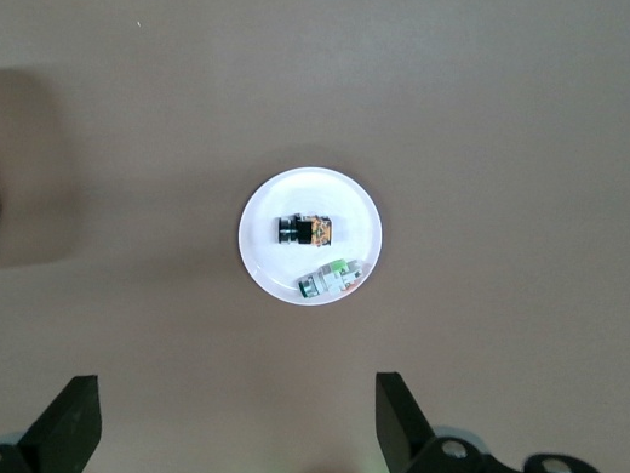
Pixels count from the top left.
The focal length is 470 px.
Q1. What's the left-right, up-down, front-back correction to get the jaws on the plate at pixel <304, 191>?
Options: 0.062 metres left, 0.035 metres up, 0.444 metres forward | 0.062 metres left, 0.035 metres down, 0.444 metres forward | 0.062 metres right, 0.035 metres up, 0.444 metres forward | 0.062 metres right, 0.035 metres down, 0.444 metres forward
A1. 0.062 metres right, 0.035 metres up, 0.444 metres forward

